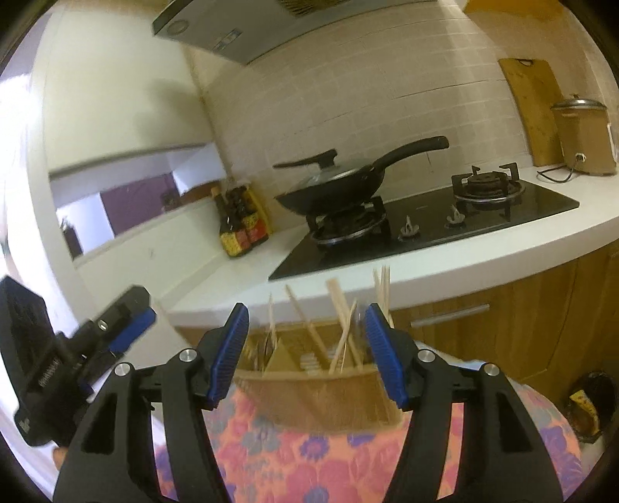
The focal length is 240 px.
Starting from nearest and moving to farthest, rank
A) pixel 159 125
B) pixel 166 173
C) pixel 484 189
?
pixel 484 189 → pixel 159 125 → pixel 166 173

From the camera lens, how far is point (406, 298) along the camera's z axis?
0.337 metres

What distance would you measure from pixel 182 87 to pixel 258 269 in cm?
90.3

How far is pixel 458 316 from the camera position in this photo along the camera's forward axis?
329 millimetres

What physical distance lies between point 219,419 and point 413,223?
55.6 centimetres

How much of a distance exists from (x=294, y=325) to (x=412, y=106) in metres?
0.831

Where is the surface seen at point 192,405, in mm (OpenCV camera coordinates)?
(-34, 46, 53)

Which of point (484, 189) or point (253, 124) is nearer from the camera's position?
point (484, 189)

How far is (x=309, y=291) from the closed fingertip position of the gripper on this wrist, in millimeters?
280

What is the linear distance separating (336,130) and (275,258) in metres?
0.528

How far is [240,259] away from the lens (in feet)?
2.686

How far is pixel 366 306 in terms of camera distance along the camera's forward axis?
1.173ft

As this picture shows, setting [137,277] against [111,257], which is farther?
[137,277]

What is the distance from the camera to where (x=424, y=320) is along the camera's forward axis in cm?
35.2

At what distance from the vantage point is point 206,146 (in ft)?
3.115

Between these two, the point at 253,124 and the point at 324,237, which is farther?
the point at 253,124

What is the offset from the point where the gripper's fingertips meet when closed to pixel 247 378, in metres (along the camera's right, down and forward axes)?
(-0.064, 0.093, 0.085)

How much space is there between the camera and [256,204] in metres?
0.951

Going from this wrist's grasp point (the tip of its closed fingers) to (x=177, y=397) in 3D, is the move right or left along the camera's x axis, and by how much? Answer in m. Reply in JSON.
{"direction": "left", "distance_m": 0.041}

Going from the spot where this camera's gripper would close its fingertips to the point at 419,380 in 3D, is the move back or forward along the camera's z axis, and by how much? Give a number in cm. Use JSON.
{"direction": "back", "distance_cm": 6.3}

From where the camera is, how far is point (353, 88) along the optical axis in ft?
2.350

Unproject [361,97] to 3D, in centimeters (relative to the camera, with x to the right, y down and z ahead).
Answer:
(19.2, -56.4, 72.2)

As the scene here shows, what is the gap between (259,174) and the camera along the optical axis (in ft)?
3.175

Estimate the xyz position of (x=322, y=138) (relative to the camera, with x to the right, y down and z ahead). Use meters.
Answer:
(0.054, -0.431, 0.832)

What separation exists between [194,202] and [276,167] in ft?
1.196

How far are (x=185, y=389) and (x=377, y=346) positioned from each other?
0.079m

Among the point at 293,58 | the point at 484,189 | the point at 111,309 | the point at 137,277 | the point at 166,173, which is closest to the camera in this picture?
the point at 111,309
